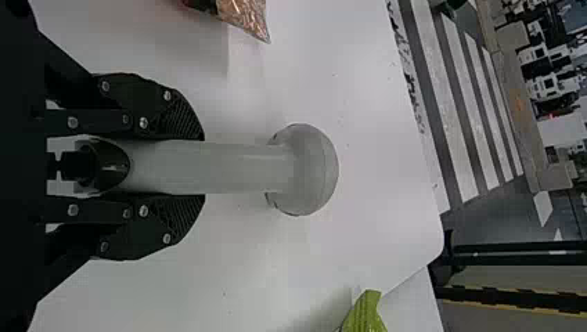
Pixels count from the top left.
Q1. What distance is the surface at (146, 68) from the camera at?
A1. Approximately 0.215m.

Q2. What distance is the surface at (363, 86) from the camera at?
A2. Approximately 0.420m.

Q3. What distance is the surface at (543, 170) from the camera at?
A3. Approximately 5.261m.

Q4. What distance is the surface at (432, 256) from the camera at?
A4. Approximately 0.462m.

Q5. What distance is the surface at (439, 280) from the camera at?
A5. Approximately 2.035m.

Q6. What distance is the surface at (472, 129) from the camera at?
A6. Approximately 3.533m.

